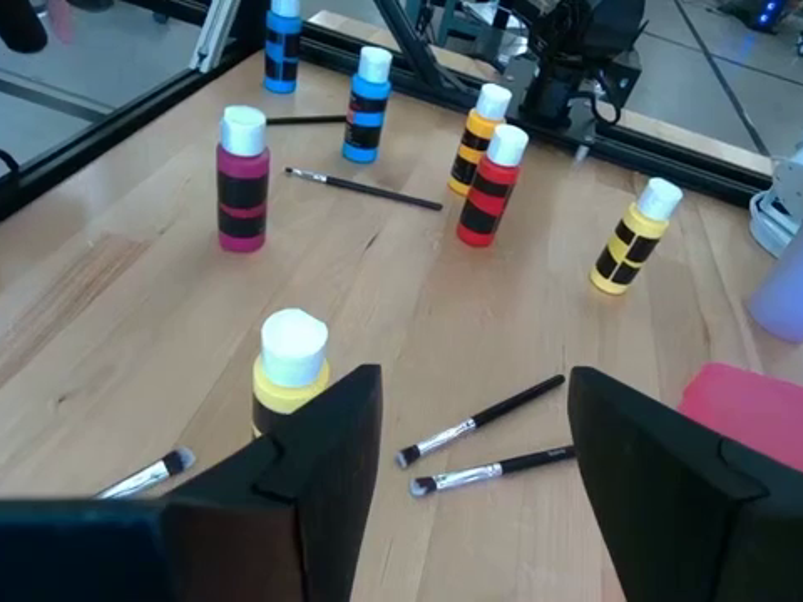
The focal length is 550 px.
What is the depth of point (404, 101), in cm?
63.8
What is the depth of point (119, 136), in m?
0.467
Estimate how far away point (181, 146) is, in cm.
47.0
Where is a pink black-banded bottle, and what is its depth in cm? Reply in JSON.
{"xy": [241, 149], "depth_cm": 34.1}
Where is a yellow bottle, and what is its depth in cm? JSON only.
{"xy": [494, 97], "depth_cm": 46.1}
